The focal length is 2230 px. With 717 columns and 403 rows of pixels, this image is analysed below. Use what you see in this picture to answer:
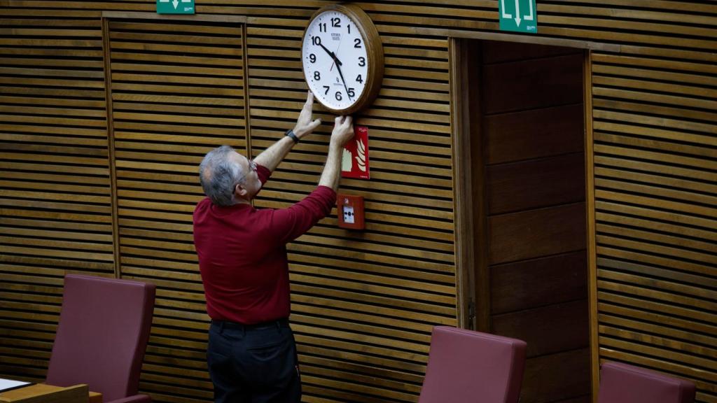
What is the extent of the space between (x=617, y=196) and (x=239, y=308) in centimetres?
202

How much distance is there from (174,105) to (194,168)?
392 millimetres

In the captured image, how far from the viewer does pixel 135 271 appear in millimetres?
13761

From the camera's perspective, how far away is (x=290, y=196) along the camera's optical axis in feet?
41.3

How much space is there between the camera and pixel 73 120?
1372cm

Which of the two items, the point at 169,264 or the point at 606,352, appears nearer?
the point at 606,352

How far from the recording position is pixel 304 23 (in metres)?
12.1

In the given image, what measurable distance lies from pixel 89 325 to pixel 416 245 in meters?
1.87

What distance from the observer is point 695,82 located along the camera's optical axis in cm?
943

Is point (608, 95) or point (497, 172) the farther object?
point (497, 172)

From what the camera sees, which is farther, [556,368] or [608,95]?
[556,368]

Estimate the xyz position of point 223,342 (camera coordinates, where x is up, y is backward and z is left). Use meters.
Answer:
(-0.70, -11.11, 0.67)

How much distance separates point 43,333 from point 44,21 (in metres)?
2.08

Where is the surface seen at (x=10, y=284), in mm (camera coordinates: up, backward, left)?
(-540, -14505, 2261)

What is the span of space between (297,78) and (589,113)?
245 centimetres

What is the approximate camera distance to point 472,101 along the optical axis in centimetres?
1161

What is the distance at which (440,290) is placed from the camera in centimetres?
1169

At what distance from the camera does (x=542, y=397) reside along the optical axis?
12.9 m

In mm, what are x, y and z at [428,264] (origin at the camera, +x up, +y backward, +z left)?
(-330, -11737, -367)

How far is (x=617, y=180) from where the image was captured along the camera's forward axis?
10.2 meters

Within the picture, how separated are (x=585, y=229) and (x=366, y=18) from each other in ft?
7.29
